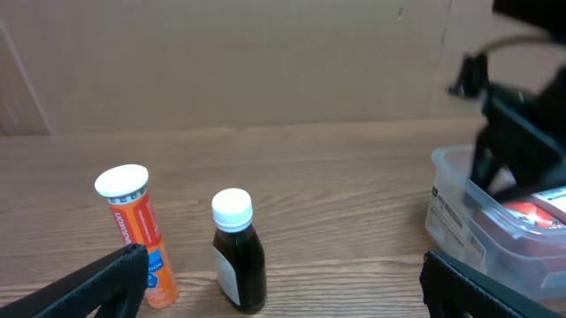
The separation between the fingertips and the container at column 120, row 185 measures 15 cm.
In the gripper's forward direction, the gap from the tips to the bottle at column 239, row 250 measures 10 cm.
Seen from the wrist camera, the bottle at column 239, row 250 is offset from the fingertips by 3 cm to the left.
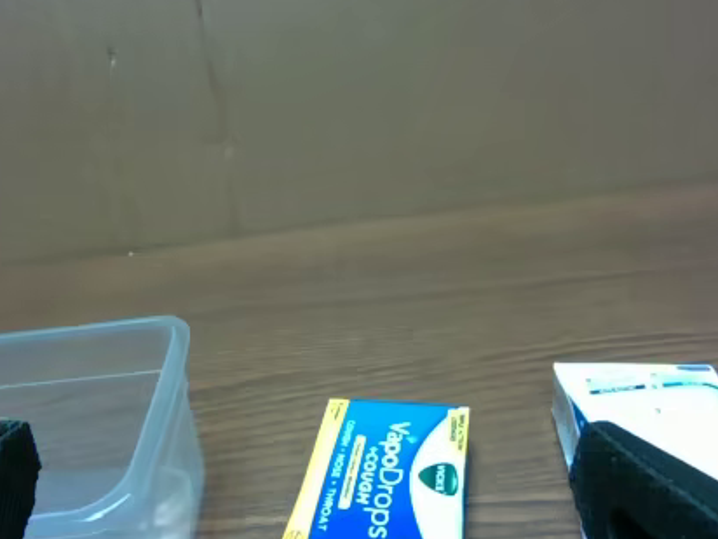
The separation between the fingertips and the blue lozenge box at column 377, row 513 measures 19 cm.
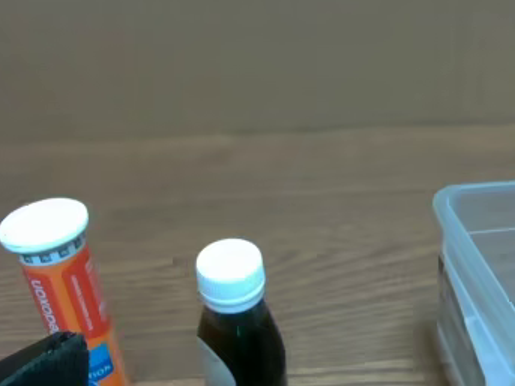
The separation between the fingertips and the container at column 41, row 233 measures 15 cm.
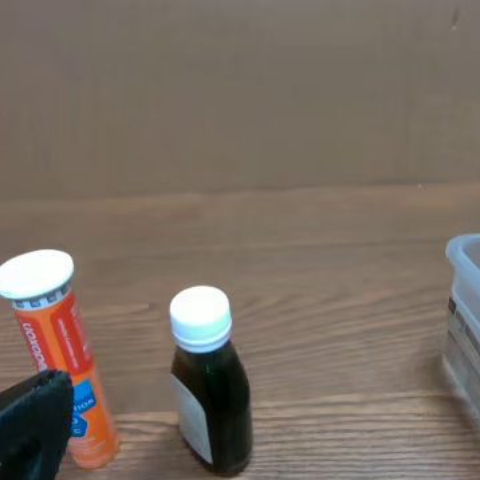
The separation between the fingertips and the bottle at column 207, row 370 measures 13 cm.
